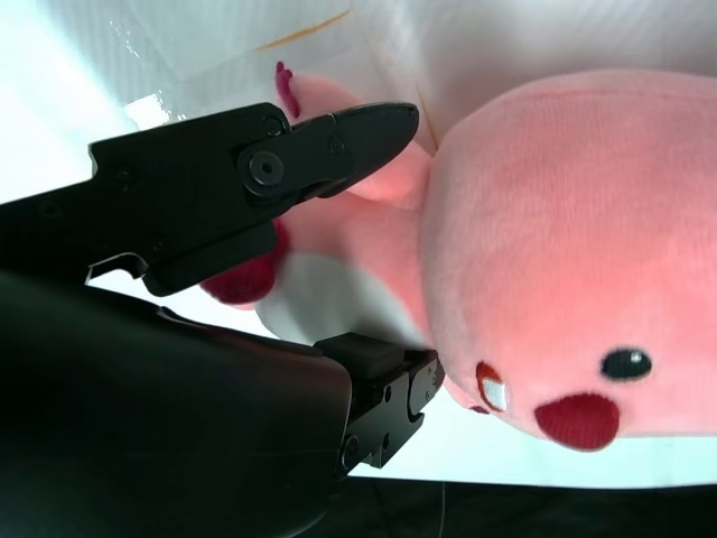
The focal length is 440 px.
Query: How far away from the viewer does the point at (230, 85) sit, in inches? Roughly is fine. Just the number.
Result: 6
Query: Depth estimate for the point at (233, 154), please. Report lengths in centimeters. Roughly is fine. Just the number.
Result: 8
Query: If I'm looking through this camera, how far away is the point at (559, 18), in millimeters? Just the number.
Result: 130
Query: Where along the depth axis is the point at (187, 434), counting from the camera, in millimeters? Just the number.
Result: 61
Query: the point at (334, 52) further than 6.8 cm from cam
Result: Yes.
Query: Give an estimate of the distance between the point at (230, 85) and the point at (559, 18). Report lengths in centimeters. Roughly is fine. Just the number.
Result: 11
